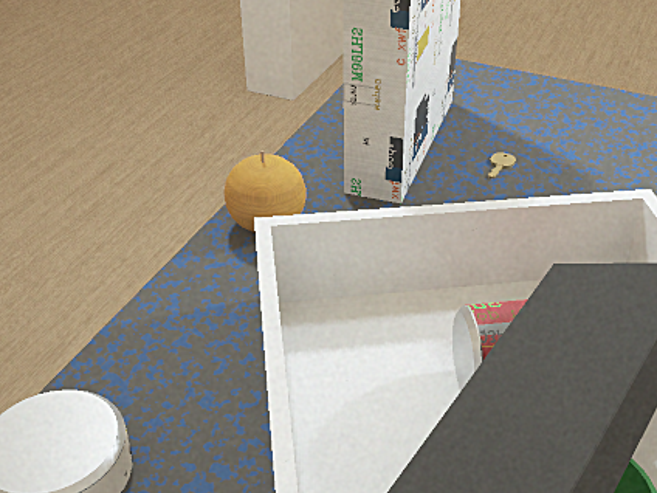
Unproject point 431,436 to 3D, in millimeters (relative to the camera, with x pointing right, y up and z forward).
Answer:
(54, -99, 441)

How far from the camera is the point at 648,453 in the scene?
1.712 ft

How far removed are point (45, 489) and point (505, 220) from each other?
0.36 metres

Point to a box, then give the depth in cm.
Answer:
[535, 444], 40.0 cm

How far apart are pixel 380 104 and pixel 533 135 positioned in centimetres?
22.1

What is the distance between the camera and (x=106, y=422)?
0.51 metres

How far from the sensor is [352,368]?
1.925 ft

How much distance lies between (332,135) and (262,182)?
7.50 inches

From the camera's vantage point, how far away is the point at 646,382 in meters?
0.42

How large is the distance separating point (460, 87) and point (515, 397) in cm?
56.1

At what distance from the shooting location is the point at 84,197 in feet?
7.94

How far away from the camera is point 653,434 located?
1.750 feet

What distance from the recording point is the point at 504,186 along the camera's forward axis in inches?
30.43

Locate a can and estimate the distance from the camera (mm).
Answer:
[53, 462], 488 mm

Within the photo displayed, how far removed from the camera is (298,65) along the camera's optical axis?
2.84 metres

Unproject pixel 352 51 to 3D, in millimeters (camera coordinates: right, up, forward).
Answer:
(19, 156, 681)
